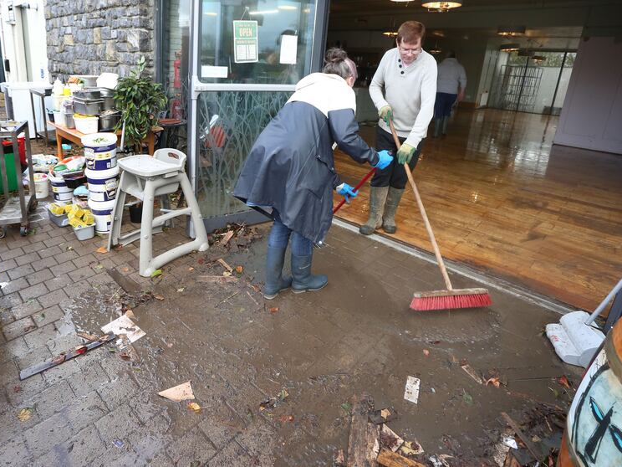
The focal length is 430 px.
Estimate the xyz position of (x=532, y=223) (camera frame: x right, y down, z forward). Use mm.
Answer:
(2558, -120, 4918)

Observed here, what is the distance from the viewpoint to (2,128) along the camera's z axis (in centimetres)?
378

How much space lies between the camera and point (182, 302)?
303cm

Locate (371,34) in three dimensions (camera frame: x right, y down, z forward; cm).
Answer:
(222, -728, 1569)

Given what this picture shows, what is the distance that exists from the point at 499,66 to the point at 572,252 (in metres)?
18.2

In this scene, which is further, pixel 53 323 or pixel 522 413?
pixel 53 323

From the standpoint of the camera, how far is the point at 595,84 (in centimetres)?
984

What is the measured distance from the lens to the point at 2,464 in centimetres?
185

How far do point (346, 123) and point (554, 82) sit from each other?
21.4 m

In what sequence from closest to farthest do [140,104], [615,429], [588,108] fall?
[615,429] → [140,104] → [588,108]

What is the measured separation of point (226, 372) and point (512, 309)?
216 centimetres

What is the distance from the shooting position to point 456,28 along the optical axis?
41.0ft

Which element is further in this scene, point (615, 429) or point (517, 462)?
point (517, 462)

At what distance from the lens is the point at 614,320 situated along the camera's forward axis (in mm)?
2735

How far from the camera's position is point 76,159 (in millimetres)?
4402

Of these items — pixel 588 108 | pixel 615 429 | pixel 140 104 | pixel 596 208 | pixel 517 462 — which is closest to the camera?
pixel 615 429

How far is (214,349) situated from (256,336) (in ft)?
0.90

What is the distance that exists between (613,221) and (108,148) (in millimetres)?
5651

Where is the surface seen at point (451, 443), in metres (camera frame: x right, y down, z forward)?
(0.69, 1.02, 2.09)

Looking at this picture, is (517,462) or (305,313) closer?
(517,462)

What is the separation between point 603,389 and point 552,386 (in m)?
1.19

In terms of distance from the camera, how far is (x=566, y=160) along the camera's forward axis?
865 centimetres

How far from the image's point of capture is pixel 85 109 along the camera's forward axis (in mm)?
4346
